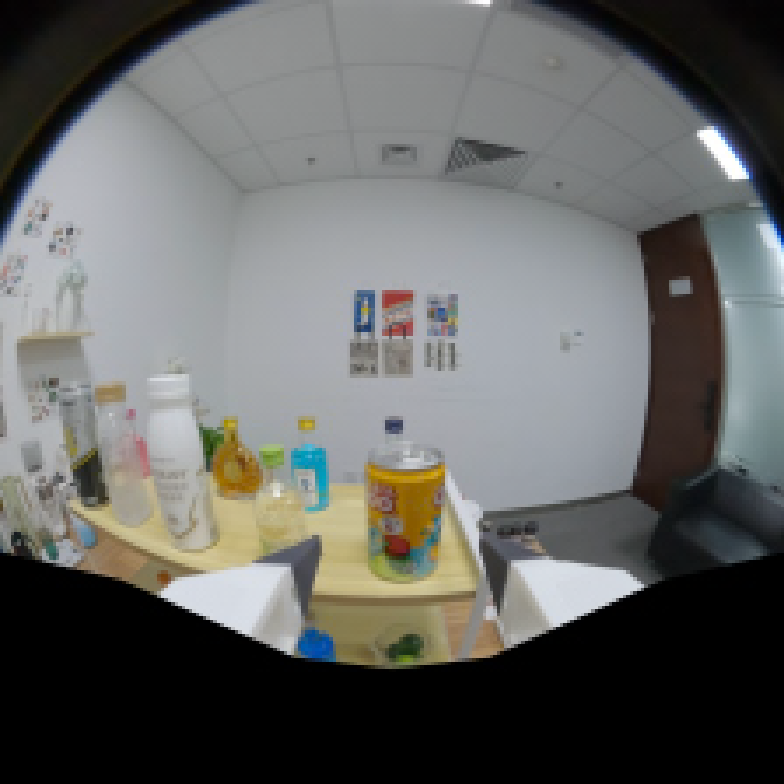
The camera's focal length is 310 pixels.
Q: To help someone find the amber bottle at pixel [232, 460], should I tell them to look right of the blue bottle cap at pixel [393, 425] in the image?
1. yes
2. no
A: 2
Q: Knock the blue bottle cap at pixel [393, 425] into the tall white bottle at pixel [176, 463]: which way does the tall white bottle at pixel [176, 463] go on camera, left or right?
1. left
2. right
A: 1
